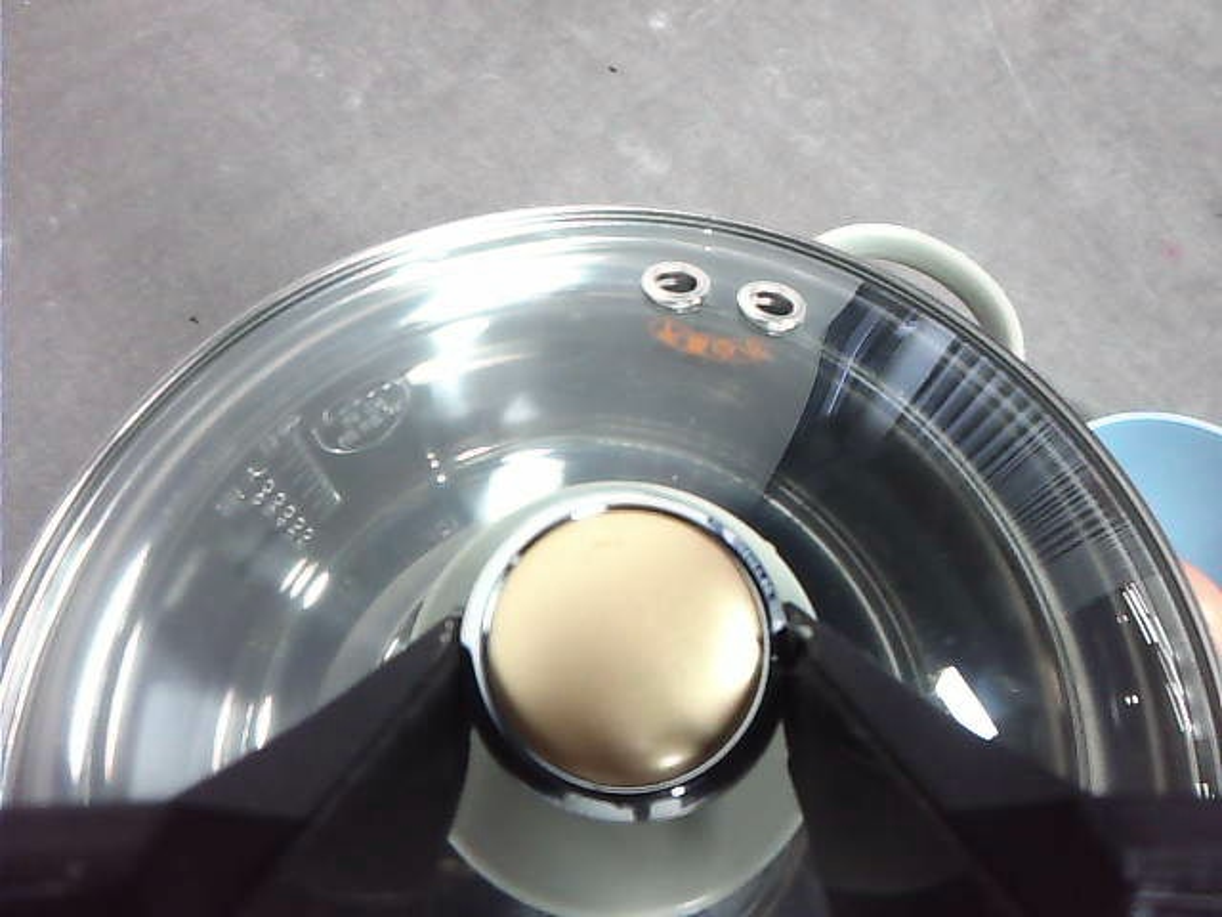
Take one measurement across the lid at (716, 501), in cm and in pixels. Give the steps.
Physical size ~ 22.3 cm
Endpoints: (61, 508), (1132, 498)
Size in pixels = sqrt((1132 - 61)**2 + (508 - 498)**2) = 1071 px
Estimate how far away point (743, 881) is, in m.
0.128
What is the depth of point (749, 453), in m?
0.222
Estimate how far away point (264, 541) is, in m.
0.201
